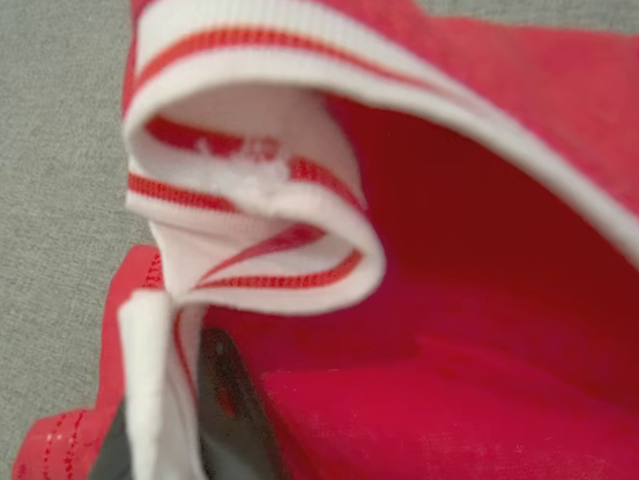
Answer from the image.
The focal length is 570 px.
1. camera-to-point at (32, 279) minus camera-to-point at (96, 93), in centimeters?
-3.4 cm
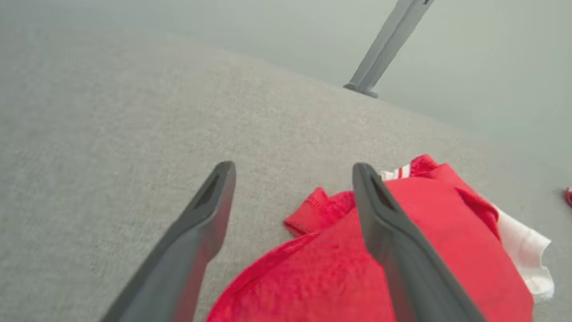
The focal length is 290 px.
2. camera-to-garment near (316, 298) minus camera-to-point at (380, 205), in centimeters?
8.8 cm
